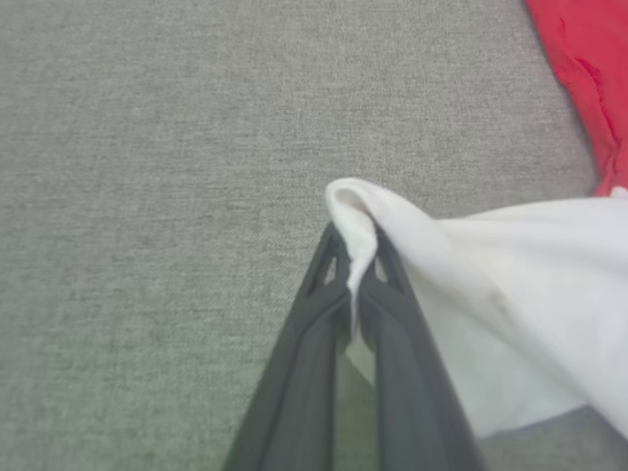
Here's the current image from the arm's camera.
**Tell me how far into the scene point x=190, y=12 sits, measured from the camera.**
0.187 meters, roughly.

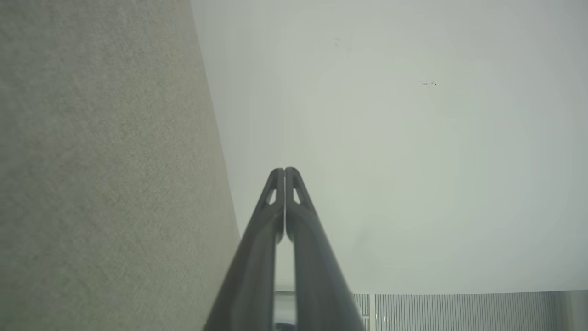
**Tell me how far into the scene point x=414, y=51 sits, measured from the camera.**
0.534 meters, roughly.

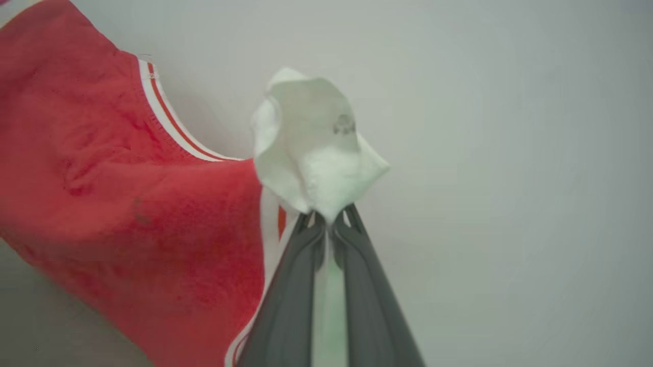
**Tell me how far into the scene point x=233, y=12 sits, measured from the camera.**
0.242 meters, roughly.

